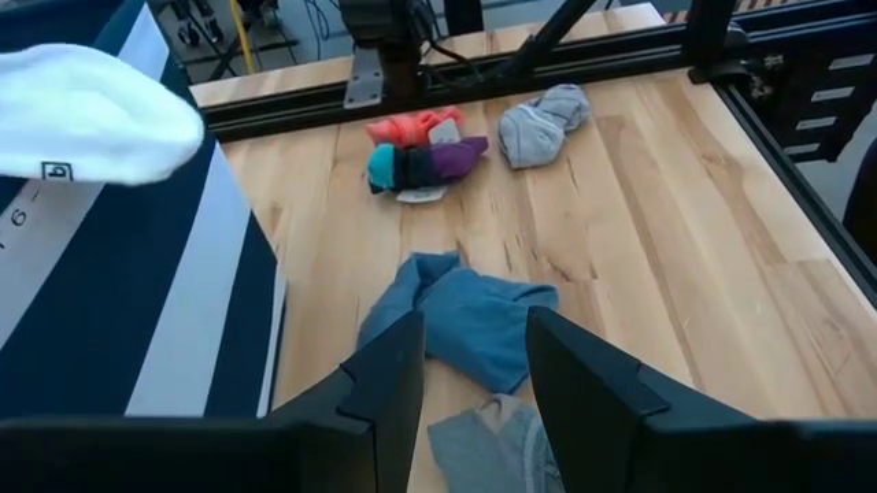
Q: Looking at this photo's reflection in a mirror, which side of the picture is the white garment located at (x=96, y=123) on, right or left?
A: Right.
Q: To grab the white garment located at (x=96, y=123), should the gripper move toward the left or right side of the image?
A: Left.
